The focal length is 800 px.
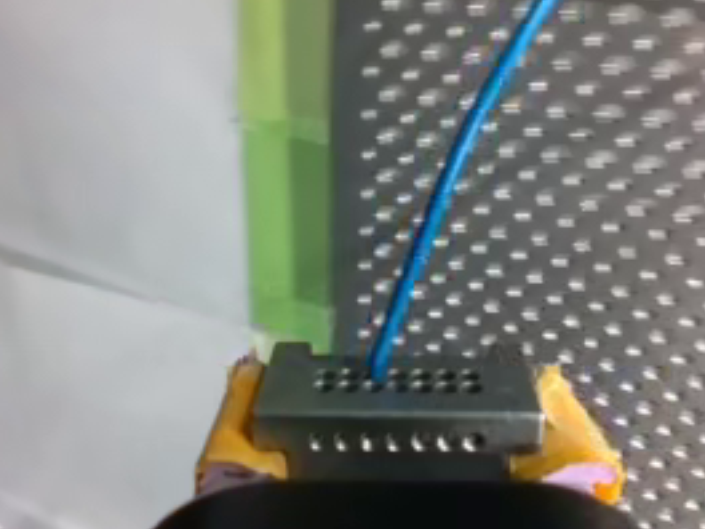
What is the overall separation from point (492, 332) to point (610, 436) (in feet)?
0.260

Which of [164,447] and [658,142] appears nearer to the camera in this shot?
[658,142]

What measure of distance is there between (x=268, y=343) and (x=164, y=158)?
11.9cm

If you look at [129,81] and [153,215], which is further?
[153,215]

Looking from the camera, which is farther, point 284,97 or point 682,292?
point 284,97

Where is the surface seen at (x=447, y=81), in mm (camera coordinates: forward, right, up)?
(367, 43, 83)

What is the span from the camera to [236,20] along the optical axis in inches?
15.72

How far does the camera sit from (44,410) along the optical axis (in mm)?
593

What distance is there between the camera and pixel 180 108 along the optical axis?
0.433 m

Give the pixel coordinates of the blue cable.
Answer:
(471, 140)

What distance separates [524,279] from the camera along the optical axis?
1.270ft

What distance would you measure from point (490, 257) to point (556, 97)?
0.084 meters

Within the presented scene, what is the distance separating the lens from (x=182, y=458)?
1.782 feet

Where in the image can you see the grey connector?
[399, 410]

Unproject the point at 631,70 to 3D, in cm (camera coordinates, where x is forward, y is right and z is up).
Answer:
(33.3, 11.6, 8.0)

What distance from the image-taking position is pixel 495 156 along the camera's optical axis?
370mm

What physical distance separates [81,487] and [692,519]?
1.438 feet

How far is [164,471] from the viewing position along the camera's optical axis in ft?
1.834

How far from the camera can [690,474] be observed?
391 millimetres
